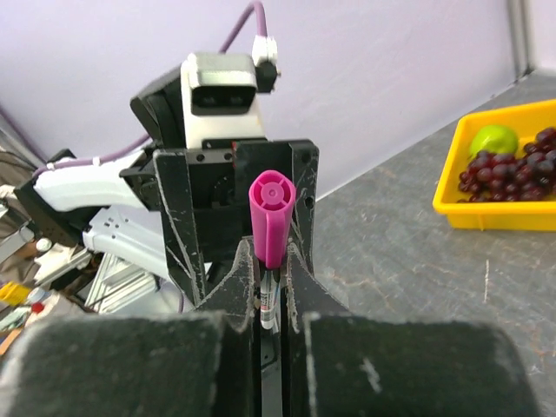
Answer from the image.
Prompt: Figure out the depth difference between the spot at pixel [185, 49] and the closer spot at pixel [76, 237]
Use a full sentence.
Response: Behind the spot at pixel [76, 237], at a greater camera distance, sits the spot at pixel [185, 49], by 6 in.

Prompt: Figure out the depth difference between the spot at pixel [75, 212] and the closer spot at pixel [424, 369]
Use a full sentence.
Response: Behind the spot at pixel [424, 369], at a greater camera distance, sits the spot at pixel [75, 212], by 18 in.

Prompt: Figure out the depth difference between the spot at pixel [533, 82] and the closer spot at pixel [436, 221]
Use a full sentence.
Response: Behind the spot at pixel [436, 221], at a greater camera distance, sits the spot at pixel [533, 82], by 5 in.

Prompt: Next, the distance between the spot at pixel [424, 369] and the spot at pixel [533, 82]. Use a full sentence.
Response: The segment joining the spot at pixel [424, 369] and the spot at pixel [533, 82] has a length of 36 in.

